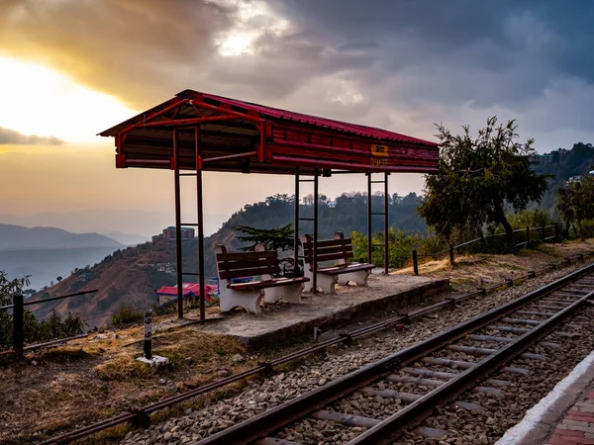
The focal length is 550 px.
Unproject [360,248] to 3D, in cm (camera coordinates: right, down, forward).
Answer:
(280, 115, 2428)

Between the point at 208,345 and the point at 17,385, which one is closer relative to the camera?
the point at 17,385

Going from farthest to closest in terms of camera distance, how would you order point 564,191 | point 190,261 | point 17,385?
point 190,261 > point 564,191 > point 17,385

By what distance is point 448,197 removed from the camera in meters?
23.4

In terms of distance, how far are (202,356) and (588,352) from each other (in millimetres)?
5174

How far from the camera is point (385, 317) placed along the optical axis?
34.2 ft

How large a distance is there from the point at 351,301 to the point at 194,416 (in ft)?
18.5

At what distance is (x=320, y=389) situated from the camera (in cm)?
560

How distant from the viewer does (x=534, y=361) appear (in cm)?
706

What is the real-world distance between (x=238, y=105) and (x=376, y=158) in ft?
15.0

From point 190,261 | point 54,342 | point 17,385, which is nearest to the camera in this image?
point 17,385

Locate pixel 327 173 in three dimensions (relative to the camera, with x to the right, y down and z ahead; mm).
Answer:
(789, -1281, 14469)

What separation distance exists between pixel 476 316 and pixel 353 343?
2636mm

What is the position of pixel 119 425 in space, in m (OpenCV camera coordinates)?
(-1.64, 1.88, 5.11)

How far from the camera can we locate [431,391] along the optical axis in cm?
573

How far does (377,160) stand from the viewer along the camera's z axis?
1238 cm

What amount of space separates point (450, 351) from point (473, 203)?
51.9ft

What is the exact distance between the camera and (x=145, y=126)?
31.5 feet

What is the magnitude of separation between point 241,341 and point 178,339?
2.93 ft

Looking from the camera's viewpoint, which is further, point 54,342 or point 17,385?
point 54,342

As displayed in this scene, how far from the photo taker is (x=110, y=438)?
4.91m

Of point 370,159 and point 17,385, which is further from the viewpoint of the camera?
point 370,159

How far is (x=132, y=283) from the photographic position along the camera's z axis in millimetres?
77188
